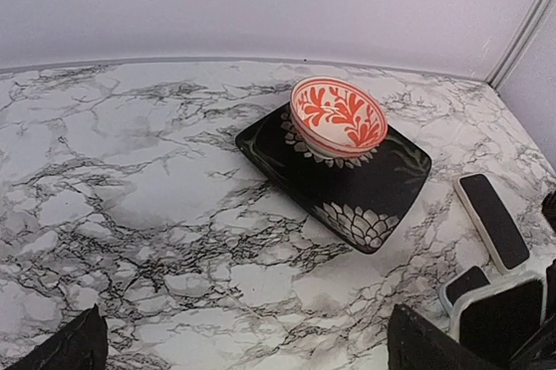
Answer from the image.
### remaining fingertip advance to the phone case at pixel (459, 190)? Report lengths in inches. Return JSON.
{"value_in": 10.8}

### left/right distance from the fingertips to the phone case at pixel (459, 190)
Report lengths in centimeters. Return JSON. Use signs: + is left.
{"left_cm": -29.1}

